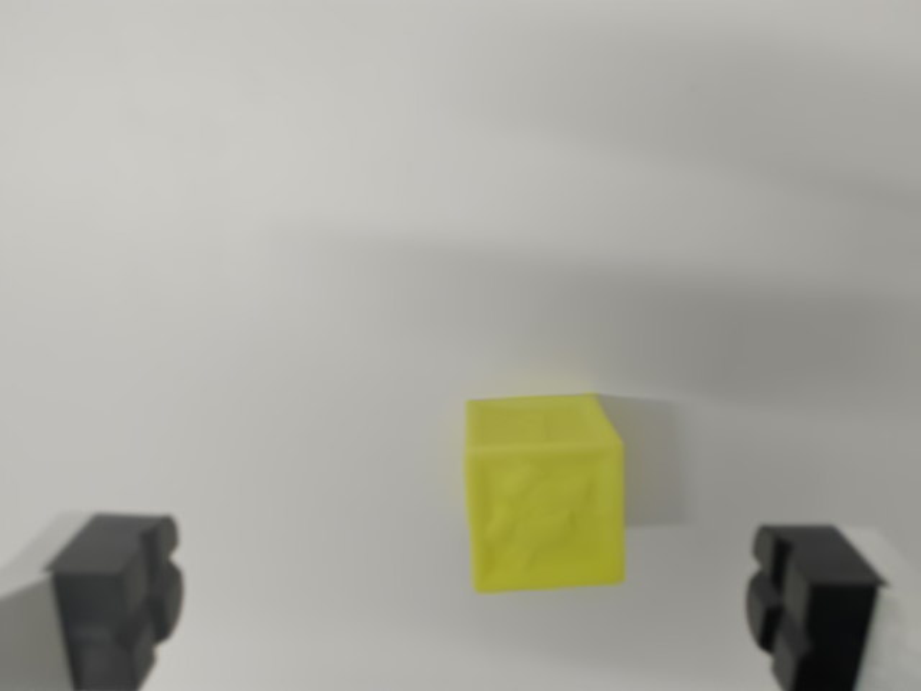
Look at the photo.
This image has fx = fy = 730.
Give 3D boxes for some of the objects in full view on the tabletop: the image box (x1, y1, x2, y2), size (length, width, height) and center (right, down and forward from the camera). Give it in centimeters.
yellow cube: [466, 394, 625, 592]; [5.8, 5.3, 5.1]; [3.0, 5.2, 27.5] cm

